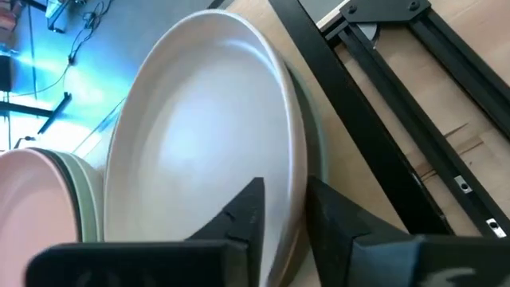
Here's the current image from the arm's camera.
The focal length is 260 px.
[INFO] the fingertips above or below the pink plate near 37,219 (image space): above
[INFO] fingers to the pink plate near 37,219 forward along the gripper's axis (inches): 4
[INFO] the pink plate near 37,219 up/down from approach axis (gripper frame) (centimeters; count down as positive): 10
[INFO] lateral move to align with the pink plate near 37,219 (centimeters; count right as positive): -22
